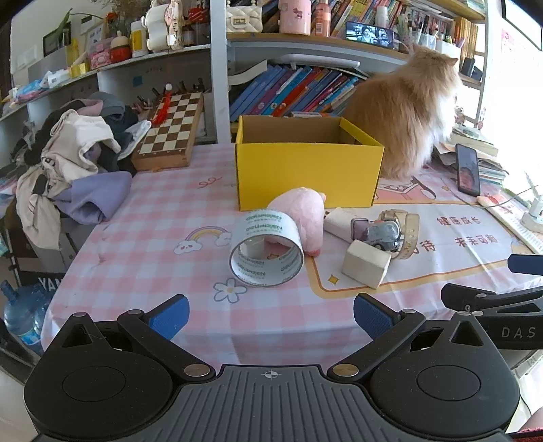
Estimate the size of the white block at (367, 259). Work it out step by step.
True size ≈ 4.6 cm
Edges: (358, 281), (373, 246)
Size in the image = sqrt((373 - 358)^2 + (281 - 246)^2) = 38 px
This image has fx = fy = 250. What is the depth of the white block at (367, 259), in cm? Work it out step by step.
Distance = focal length * true size / size in the image = 250 * 4.6 / 38 = 30.3 cm
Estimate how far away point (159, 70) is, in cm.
75.7
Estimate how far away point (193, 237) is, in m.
0.36
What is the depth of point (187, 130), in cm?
56.4
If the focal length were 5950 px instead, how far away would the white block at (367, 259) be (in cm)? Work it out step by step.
Distance = focal length * true size / size in the image = 5950 * 4.6 / 38 = 720.3 cm
